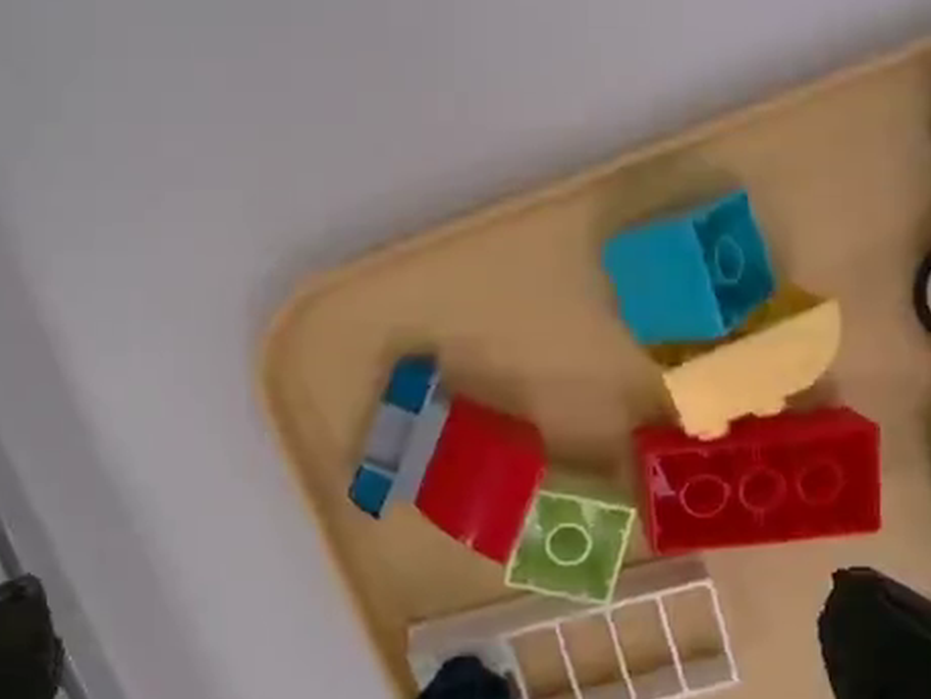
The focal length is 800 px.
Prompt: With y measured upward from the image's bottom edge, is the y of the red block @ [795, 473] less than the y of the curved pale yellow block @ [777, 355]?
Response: yes

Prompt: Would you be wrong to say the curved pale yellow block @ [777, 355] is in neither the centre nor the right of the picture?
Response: yes

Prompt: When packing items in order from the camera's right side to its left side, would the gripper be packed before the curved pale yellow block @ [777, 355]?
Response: no

